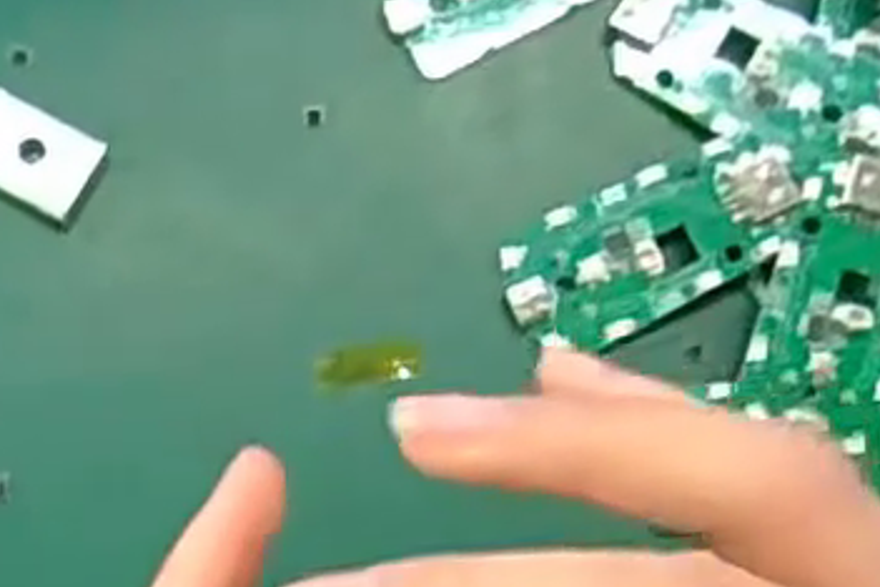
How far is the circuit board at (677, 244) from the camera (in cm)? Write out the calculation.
Edge pixels: (516, 326), (816, 164)
Real span ≈ 7.4 cm
Span in the image = √((816 - 516)² + (326 - 164)²) = 341 px
Focal length ≈ 1550 px
Depth = focal length · real span / span in the image = 1550 · 7.4 / 341 = 33.6 cm
